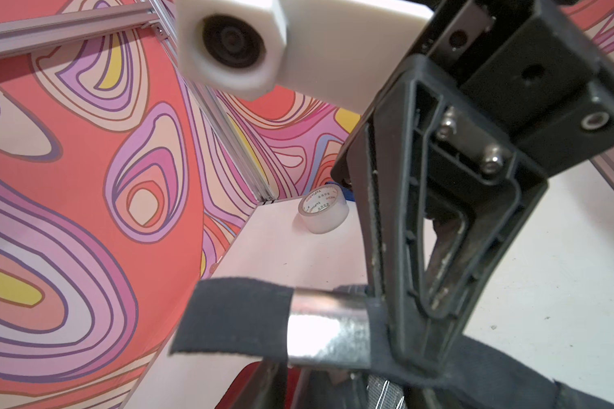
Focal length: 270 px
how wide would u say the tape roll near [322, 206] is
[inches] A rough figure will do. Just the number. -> 4
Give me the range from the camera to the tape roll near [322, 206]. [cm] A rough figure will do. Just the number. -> 58
